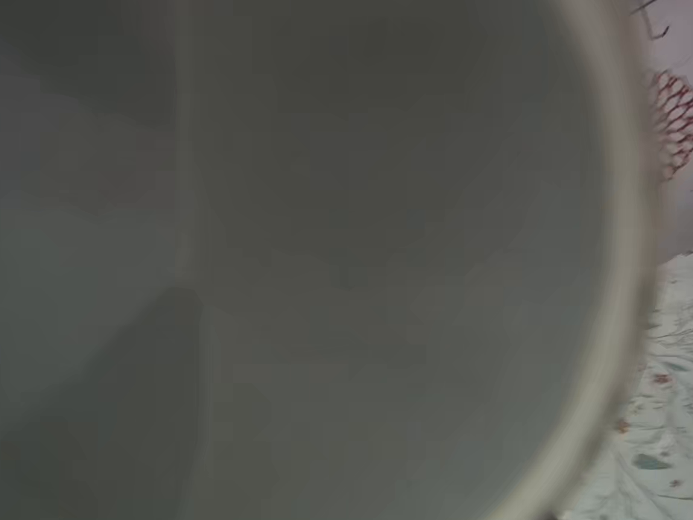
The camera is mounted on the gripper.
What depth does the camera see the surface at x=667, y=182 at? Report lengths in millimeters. The surface at x=667, y=182 sits about 625 millimeters away.
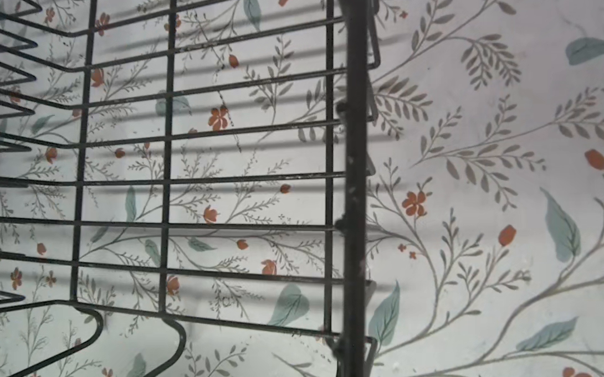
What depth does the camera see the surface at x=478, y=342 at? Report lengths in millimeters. The surface at x=478, y=342 sits about 171 millimeters away.
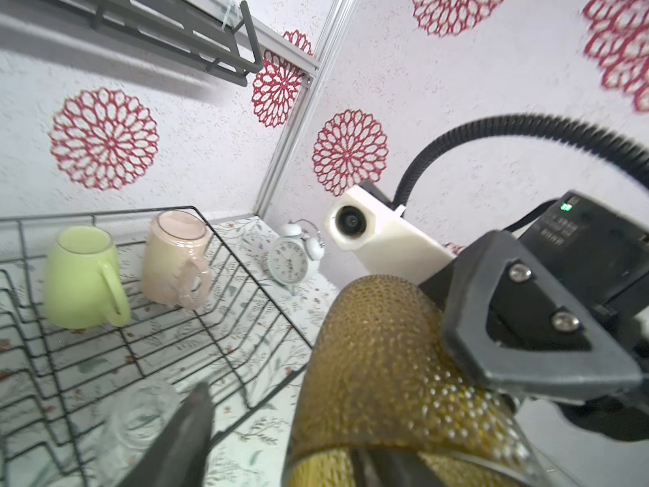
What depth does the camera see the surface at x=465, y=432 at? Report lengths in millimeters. The surface at x=465, y=432 sits about 76 millimeters away.
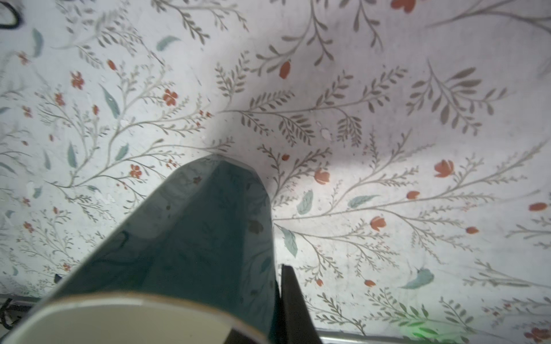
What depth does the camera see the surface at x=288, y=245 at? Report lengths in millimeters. The surface at x=288, y=245 sits about 181 millimeters away.
